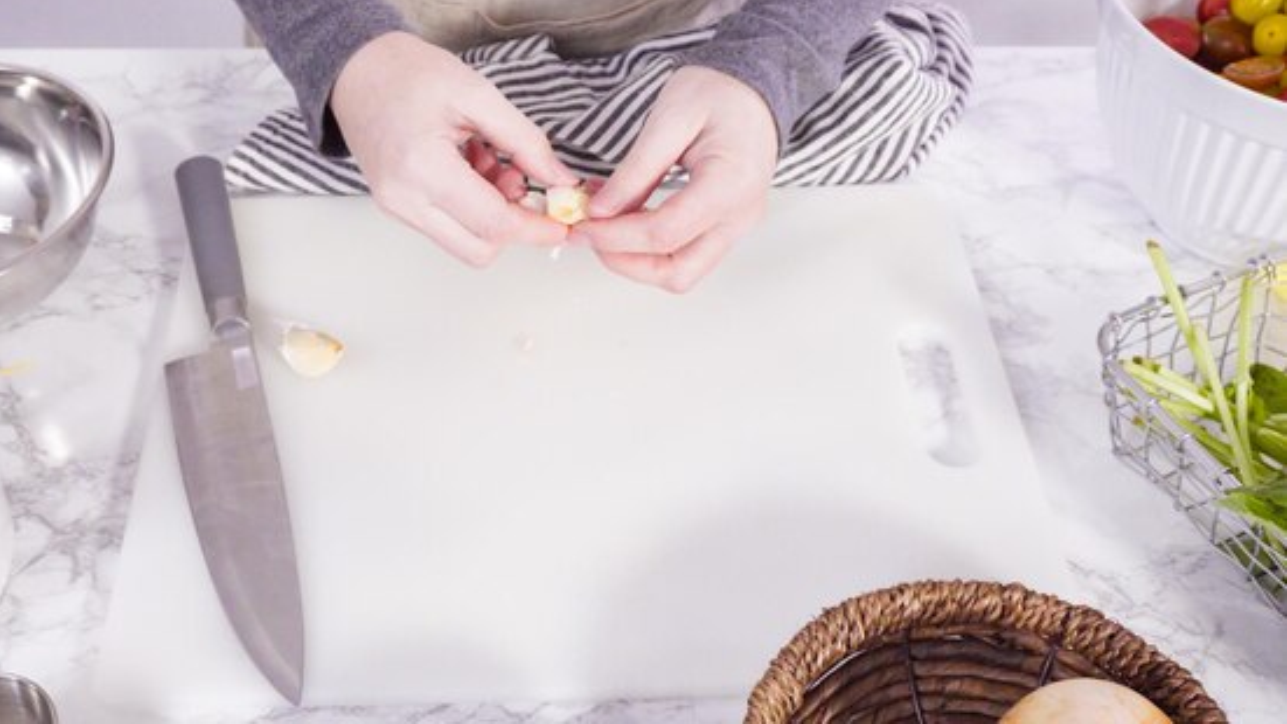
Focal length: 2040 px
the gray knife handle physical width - 2.4 centimeters
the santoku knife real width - 5.0 centimeters
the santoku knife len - 28.7 centimeters
